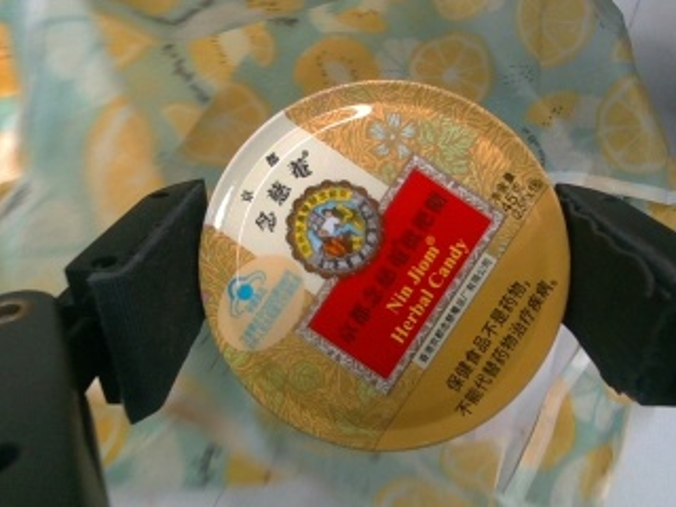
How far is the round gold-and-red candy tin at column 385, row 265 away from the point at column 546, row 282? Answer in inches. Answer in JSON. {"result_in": 1.1}
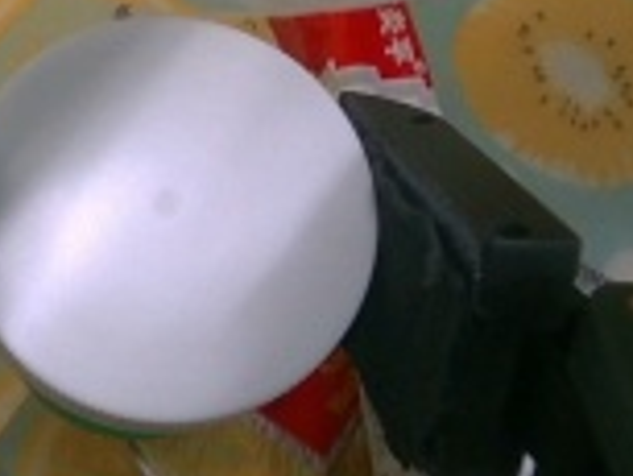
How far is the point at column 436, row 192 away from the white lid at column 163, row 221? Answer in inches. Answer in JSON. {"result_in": 1.0}
